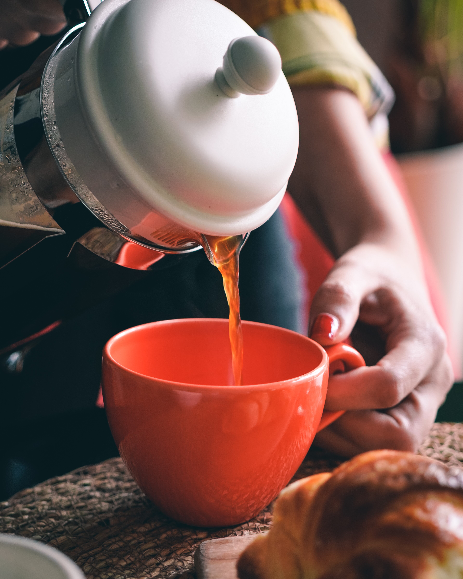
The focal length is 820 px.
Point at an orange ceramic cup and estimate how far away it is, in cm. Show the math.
Location: (213, 415)
Opposite edges: (109, 424), (364, 364)
Apparent size = sqrt((364 - 109)^2 + (424 - 364)^2) = 262 px
Real size: about 10.6 cm
Distance = focal length * real size / apparent size = 820 * 10.6 / 262 = 33.2 cm
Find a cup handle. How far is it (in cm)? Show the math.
Location: (349, 364)
Opposite edges: (319, 431), (348, 345)
Apparent size = sqrt((348 - 319)^2 + (431 - 345)^2) = 91 px
Real size: about 4.2 cm
Distance = focal length * real size / apparent size = 820 * 4.2 / 91 = 37.8 cm
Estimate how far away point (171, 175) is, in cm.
28.8
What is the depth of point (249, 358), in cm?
40.1
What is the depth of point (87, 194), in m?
0.31
